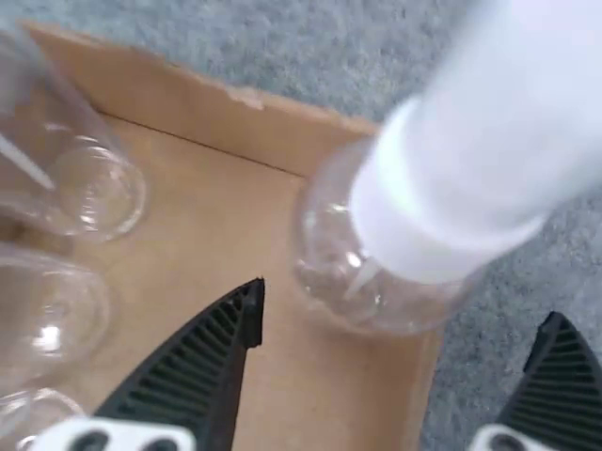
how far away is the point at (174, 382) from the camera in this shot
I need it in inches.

3.5 in

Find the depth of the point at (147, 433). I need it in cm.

7.3 cm

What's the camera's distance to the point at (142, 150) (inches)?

7.9 in

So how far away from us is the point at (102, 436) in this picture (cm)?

7.1 cm

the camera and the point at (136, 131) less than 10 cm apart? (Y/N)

N

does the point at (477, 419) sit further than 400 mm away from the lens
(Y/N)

N

